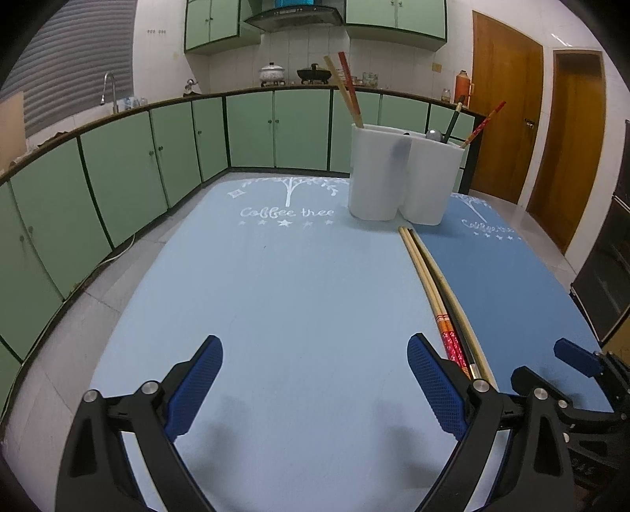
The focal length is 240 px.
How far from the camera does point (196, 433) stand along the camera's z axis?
0.372ft

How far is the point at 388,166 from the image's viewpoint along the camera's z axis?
266 mm

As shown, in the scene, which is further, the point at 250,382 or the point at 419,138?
the point at 419,138

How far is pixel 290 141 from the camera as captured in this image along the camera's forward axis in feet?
5.852

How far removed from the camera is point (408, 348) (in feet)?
0.359

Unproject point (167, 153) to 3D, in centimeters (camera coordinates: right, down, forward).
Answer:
(-95.5, -73.9, 122.1)

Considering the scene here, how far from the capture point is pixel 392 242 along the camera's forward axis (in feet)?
0.919

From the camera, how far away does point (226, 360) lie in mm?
159

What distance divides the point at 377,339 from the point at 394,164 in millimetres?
208

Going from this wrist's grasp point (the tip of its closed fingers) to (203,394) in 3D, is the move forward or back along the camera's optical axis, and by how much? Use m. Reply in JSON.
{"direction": "back", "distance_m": 0.047}

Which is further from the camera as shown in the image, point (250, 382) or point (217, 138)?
point (217, 138)

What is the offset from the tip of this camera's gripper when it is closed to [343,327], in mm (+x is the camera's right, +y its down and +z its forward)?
(23, 12, 56)

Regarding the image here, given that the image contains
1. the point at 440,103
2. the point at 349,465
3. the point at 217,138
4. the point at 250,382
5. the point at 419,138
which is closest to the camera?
the point at 349,465

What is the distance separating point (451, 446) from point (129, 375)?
24.0cm

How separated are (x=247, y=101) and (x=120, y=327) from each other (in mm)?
2072

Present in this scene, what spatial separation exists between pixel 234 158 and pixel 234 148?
9.8cm

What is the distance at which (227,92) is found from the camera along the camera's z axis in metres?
1.566

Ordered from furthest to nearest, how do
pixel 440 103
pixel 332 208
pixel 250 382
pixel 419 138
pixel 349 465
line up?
pixel 440 103
pixel 332 208
pixel 419 138
pixel 250 382
pixel 349 465

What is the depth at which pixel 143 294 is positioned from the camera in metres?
0.200

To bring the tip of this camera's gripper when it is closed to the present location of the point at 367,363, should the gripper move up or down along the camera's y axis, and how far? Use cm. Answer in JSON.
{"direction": "down", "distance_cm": 3.4}

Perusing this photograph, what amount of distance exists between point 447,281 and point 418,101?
175.3cm

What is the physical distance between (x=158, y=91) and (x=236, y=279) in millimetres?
2319

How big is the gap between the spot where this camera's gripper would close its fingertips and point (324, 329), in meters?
0.056

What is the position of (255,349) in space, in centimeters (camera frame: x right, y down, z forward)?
(-4.4, 6.0, 16.8)

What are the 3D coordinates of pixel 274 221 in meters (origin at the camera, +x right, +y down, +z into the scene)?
(-0.053, -0.061, 0.309)

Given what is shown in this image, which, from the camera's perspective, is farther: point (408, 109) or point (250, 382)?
point (408, 109)

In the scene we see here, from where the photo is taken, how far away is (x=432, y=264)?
0.245 m
